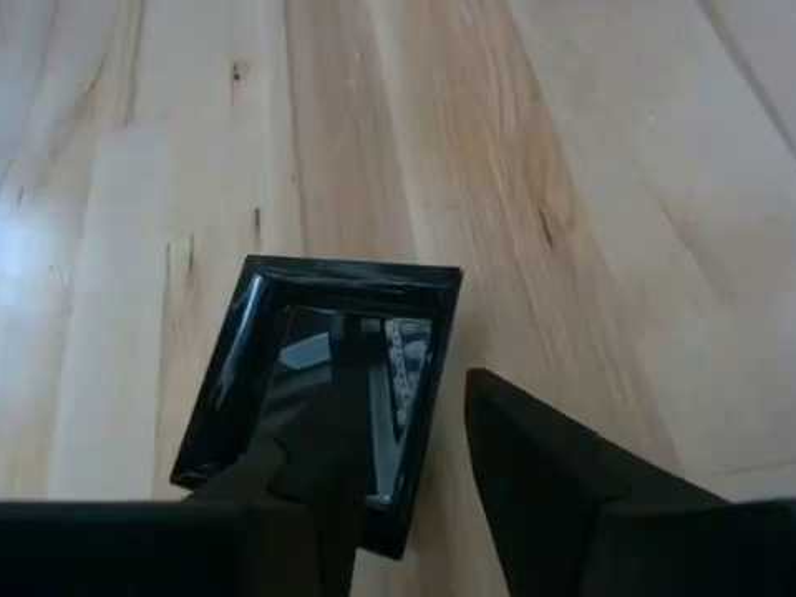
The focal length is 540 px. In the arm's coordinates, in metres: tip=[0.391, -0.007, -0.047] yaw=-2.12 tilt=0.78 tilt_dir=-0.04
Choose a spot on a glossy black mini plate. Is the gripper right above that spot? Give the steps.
Glossy black mini plate: at (317, 307)
Going straight down, the gripper lands at: (433, 402)
Offset right in the picture ≈ -0.032 m
Offset up in the picture ≈ 0.026 m
Picture right, in the arm's axes = (cos(yaw), sin(yaw)) = (cos(-2.12), sin(-2.12)) = (-0.522, -0.853)
Picture up, in the arm's axes = (-sin(yaw), cos(yaw)) = (0.853, -0.522)
Move = offset right × picture right + offset up × picture up = -0.032 × (-0.522, -0.853) + 0.026 × (0.853, -0.522) = (0.039, 0.014) m
New position = tip + move = (0.391, -0.007) + (0.039, 0.014) = (0.430, 0.007) m
Distance to move = √(0.039² + 0.014²) = 0.041 m
Lined up (within 0.02 m)? 0.041 ≥ 0.02, so no
